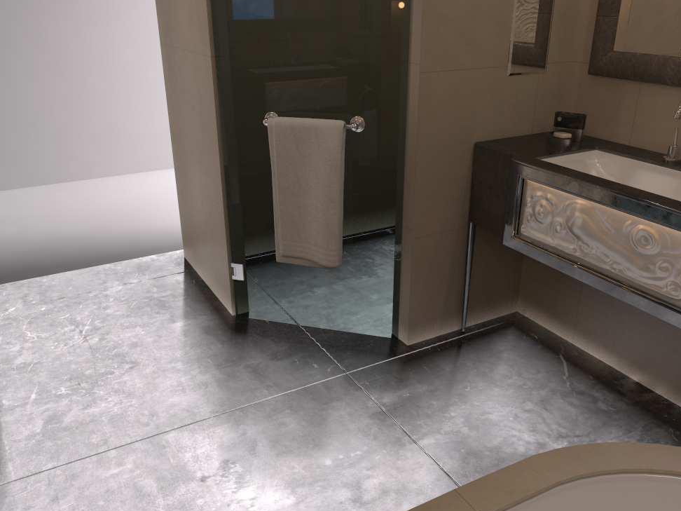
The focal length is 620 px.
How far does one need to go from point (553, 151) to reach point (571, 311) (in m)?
0.74

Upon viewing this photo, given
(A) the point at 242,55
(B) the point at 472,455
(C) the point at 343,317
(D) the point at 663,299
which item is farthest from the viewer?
(A) the point at 242,55

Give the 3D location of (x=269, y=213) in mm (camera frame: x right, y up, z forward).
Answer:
(-656, 388, 5747)

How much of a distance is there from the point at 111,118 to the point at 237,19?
4.78 feet

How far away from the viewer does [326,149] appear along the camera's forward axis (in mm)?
2369

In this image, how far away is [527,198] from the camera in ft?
7.32

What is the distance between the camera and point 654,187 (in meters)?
2.18

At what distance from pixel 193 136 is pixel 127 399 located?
124cm

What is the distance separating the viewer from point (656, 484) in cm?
123

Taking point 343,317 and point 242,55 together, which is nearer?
point 343,317

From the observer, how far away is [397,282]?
4.89 m

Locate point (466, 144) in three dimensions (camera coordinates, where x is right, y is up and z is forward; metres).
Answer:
(0.50, 0.44, 2.44)

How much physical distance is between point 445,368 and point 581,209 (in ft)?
2.83

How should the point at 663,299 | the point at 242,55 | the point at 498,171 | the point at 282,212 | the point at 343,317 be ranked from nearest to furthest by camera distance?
the point at 663,299, the point at 498,171, the point at 282,212, the point at 343,317, the point at 242,55

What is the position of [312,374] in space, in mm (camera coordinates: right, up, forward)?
(-110, -475, 2476)

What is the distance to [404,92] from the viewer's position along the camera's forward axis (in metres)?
4.72

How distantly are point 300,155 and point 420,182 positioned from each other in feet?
1.57

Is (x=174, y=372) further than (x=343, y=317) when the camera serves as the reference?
No

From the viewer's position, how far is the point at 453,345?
8.75 feet

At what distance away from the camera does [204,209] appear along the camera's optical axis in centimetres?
299

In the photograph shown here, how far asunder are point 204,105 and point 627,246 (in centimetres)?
176

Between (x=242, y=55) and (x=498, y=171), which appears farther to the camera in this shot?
(x=242, y=55)

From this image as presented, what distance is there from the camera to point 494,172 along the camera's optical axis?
2.38 meters
